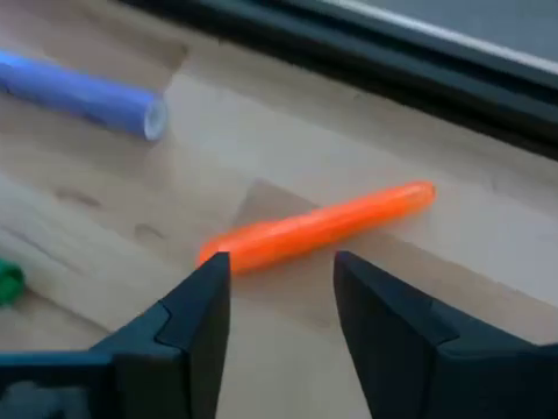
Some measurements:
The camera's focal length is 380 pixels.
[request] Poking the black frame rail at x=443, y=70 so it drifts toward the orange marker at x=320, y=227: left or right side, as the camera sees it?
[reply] right
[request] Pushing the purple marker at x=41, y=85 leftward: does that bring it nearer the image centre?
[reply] no
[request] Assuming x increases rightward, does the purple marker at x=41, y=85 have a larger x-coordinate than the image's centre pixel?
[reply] no
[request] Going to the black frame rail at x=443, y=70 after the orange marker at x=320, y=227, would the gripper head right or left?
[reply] right
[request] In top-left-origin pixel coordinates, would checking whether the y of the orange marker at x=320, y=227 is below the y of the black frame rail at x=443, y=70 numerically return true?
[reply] no
